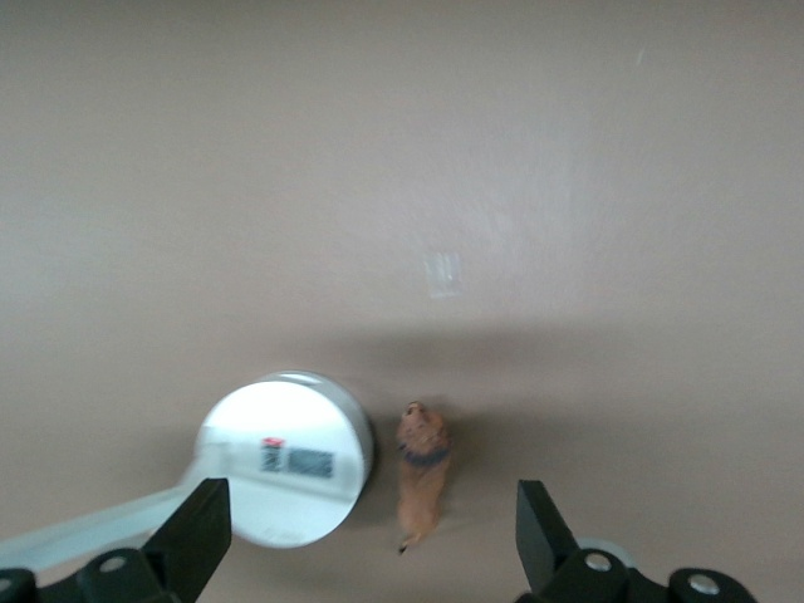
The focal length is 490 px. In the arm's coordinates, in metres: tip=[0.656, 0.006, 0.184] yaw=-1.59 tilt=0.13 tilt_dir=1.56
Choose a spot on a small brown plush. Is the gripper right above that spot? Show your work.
Small brown plush: at (422, 439)
Going straight down, the gripper lands at: (426, 370)
Gap right in the picture ≈ 0.004 m
Gap up in the picture ≈ -0.025 m
Picture right, in the arm's axes = (cos(yaw), sin(yaw)) = (cos(-1.59), sin(-1.59)) = (-0.019, -1.000)
Picture up, in the arm's axes = (-sin(yaw), cos(yaw)) = (1.000, -0.019)
Move = gap right × picture right + gap up × picture up = 0.004 × (-0.019, -1.000) + (-0.025) × (1.000, -0.019) = (-0.025, -0.004) m
Goal = tip + move = (0.656, 0.006) + (-0.025, -0.004) = (0.631, 0.002) m
Distance to move = √((-0.025)² + (-0.004)²) = 0.025 m
Lined up (within 0.02 m)? 0.025 ≥ 0.02, so no
